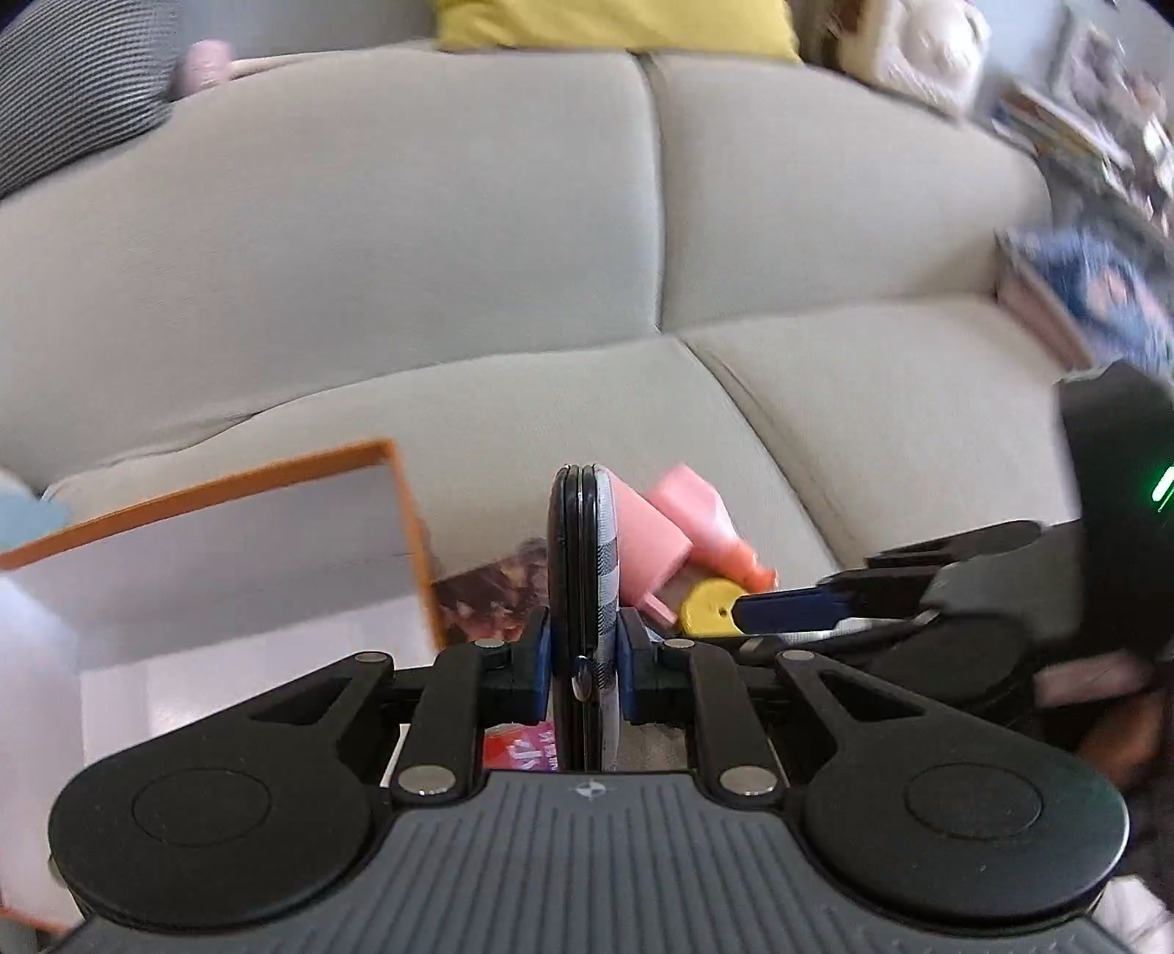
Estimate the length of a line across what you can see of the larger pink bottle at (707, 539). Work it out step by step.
True span ≈ 3.0 cm
Edges: (691, 551), (731, 522)
Span in pixels = sqrt((731 - 691)^2 + (551 - 522)^2) = 49 px
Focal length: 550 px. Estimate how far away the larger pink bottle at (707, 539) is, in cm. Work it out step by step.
Depth = focal length * true span / span in pixels = 550 * 3.0 / 49 = 33.7 cm
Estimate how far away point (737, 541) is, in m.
0.321
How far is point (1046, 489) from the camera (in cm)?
41.1
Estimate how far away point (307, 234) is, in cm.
32.7
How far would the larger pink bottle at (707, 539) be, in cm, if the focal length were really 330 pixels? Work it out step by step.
Depth = focal length * true span / span in pixels = 330 * 3.0 / 49 = 20.2 cm
